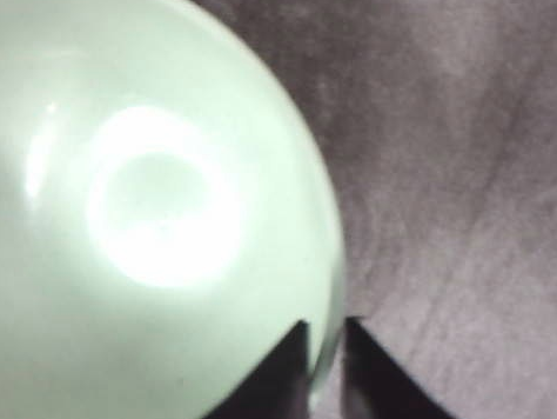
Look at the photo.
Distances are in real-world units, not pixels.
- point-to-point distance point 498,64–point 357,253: 2.7 inches.
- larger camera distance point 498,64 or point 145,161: Point 145,161.
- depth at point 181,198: 6.7 inches.
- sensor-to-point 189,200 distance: 6.7 inches.
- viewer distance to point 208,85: 5.7 inches.
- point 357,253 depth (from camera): 6.5 inches.
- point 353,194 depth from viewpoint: 6.4 inches.
